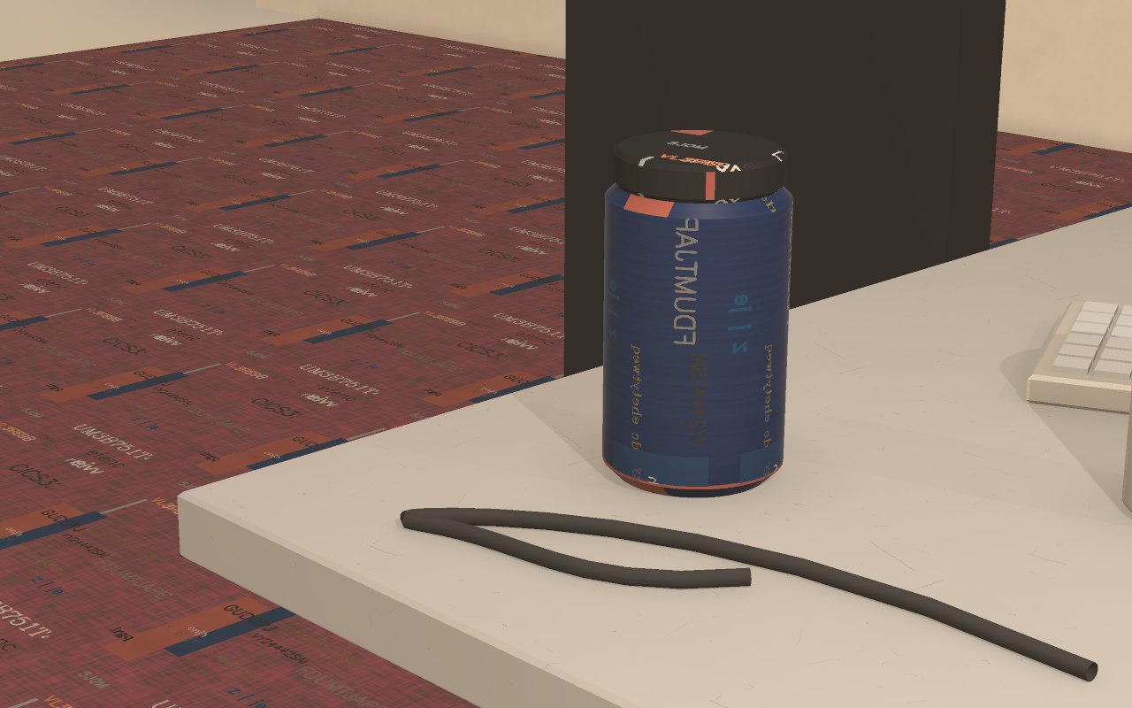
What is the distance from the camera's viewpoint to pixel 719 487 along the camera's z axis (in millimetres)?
891

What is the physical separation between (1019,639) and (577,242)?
1.891 meters

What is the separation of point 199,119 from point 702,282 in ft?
13.819

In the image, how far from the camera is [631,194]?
873mm

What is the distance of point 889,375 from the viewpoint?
3.441ft

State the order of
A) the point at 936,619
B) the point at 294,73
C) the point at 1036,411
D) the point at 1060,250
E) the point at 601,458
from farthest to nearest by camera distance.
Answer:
the point at 294,73, the point at 1060,250, the point at 1036,411, the point at 601,458, the point at 936,619

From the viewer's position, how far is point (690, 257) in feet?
2.823

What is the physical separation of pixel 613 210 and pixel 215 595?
5.558ft

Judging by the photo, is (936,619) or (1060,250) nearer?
(936,619)

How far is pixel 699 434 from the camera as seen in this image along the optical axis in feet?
2.897

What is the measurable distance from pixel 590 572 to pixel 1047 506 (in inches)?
7.95

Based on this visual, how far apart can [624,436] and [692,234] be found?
0.094 meters

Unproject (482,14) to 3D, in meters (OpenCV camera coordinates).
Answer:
(-0.222, -0.903, 5.845)

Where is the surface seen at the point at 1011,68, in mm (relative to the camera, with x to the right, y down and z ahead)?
(976, -625, 4815)

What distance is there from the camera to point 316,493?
900 mm

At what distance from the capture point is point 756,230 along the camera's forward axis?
2.832 feet

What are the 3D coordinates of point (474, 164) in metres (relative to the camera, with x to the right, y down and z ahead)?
(-0.189, -0.392, 4.539)

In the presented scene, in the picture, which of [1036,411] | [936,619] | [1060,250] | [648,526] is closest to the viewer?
[936,619]

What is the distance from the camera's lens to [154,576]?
8.317 ft

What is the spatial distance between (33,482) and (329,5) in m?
3.611

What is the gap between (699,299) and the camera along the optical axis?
86.5 centimetres
